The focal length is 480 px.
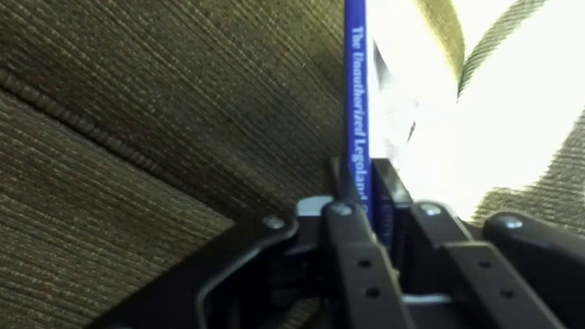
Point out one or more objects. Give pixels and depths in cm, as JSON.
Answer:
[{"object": "blue book", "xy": [357, 87], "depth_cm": 16.2}]

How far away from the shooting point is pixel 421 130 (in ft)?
1.066

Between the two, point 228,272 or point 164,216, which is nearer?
point 228,272

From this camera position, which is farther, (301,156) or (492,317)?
(301,156)

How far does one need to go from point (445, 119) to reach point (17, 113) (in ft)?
0.888

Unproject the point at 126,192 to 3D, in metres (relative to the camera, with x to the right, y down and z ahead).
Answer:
(-0.071, 0.012, 0.203)

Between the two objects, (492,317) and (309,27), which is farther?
(309,27)

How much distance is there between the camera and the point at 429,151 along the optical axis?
0.333 metres

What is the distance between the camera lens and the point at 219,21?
8.64 inches

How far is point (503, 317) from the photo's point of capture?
0.273 ft

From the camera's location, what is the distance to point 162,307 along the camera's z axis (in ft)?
0.300

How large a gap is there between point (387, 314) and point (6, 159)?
0.155 metres

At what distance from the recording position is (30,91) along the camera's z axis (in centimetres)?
17.6

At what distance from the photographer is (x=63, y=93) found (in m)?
0.184

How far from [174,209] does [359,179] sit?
0.320 feet

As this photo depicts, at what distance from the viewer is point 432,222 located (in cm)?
12.5

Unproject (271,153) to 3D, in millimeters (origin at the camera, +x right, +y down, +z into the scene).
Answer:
(-11, -6, 247)

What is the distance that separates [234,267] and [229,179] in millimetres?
134
